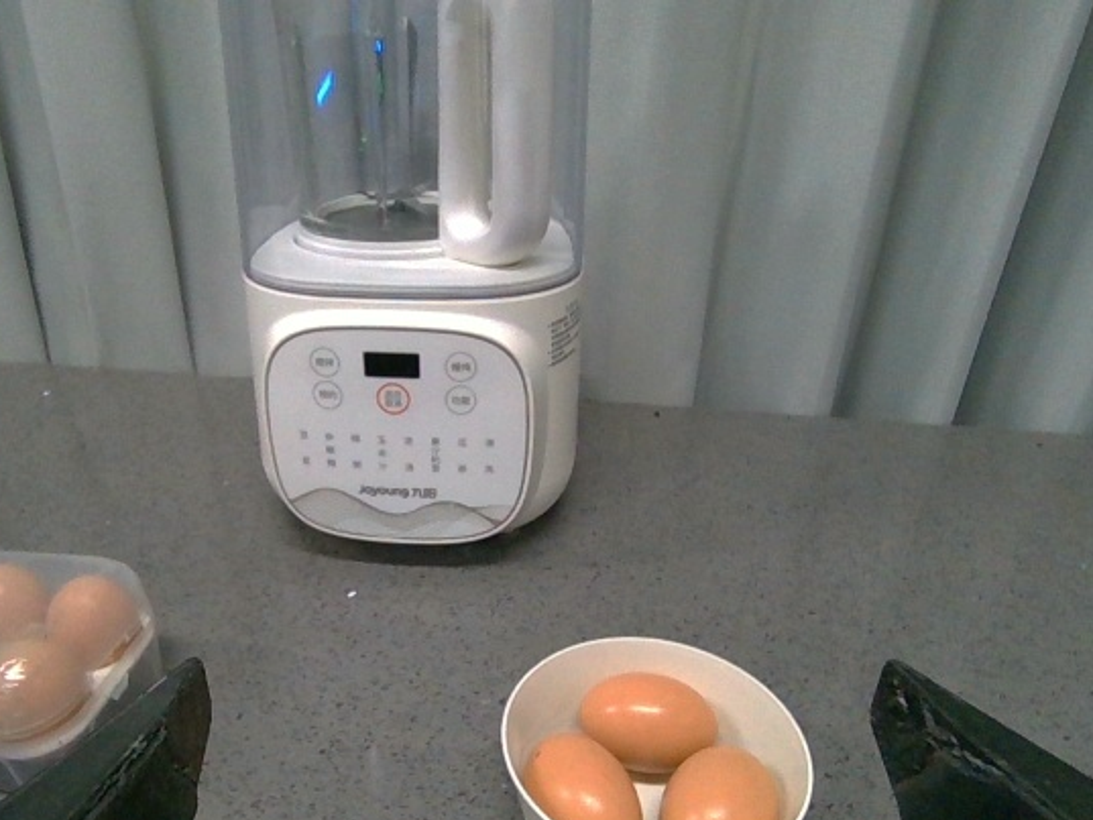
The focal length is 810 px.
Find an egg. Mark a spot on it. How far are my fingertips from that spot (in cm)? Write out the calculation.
Where the fingertips would meet: at (522, 681), depth ≈ 10.0 cm
Egg: at (723, 794), depth ≈ 30.7 cm
Forward = object depth − fingertip depth = 30.7 − 10.0 = 20.7 cm
Right of the fingertips ≈ 9.3 cm
Down from the fingertips ≈ 9.0 cm
Straight-line distance = √(forward² + right² + down²) = √(20.7² + 9.3² + 9.0²) = 24.4 cm
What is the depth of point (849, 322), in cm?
68.0
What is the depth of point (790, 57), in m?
0.590
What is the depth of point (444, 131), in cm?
42.0
